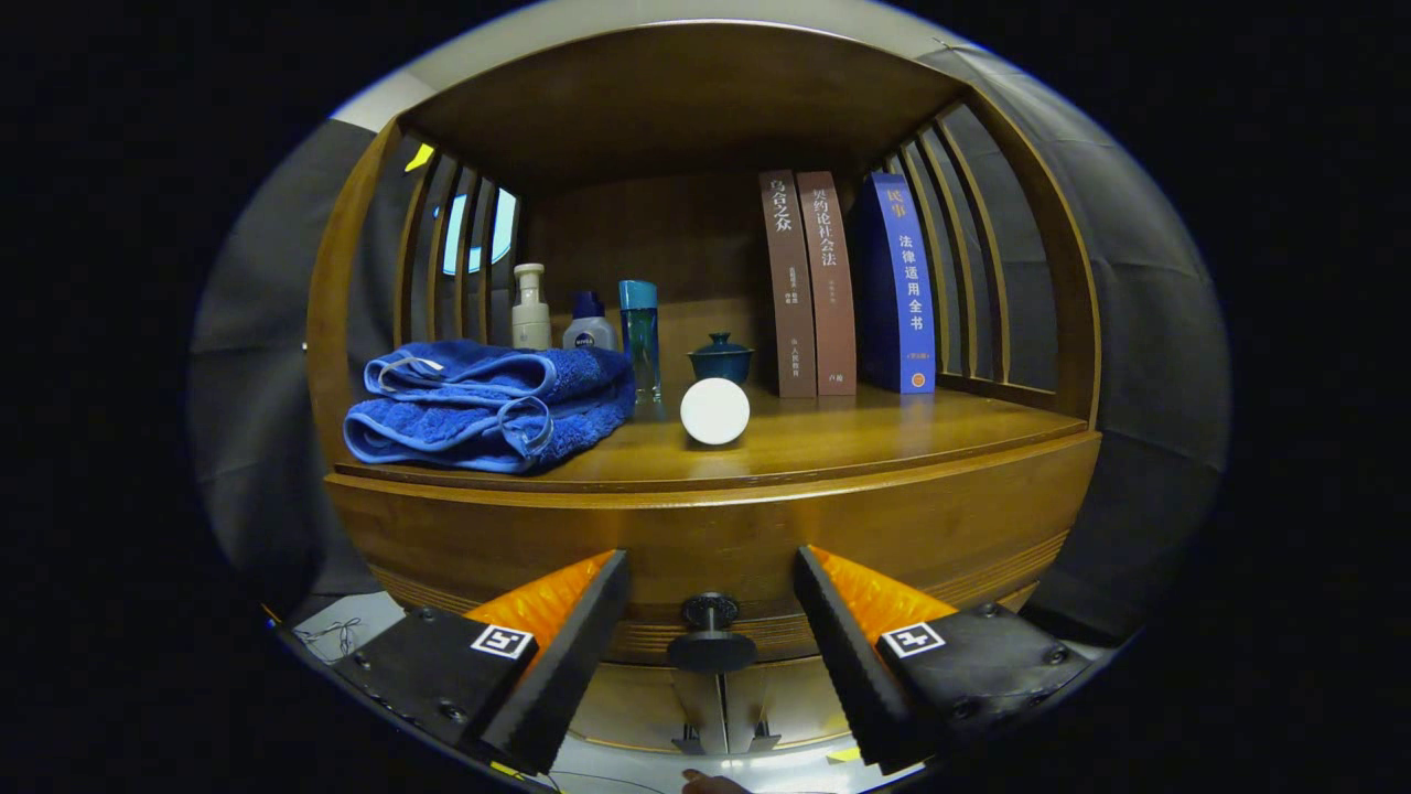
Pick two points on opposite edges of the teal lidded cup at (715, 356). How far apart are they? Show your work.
Actual size: about 6.4 cm
Edge pixels: (689, 354), (751, 359)
Size in the image = sqrt((751 - 689)^2 + (359 - 354)^2) = 62 px
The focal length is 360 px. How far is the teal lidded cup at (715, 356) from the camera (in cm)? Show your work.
Depth = focal length * actual size / size in the image = 360 * 6.4 / 62 = 37.2 cm
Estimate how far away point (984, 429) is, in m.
0.169
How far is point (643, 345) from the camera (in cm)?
35.7
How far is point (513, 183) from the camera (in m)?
0.350
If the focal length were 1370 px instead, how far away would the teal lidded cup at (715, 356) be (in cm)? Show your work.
Depth = focal length * actual size / size in the image = 1370 * 6.4 / 62 = 141.4 cm
